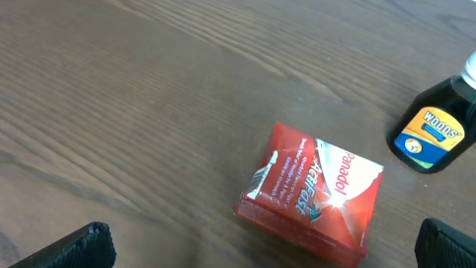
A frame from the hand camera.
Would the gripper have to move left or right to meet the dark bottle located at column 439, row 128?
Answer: right
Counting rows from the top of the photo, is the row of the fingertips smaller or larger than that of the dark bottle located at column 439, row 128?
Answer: larger
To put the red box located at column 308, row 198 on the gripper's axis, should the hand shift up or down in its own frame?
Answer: down
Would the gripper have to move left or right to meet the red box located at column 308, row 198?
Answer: right
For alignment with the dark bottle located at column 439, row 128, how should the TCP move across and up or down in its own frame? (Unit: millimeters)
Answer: right by 135 millimeters, down by 34 millimeters
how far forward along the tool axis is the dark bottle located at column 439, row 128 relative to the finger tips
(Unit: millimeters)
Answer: 139 millimeters
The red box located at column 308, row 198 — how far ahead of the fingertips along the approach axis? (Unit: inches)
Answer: 3.6 inches
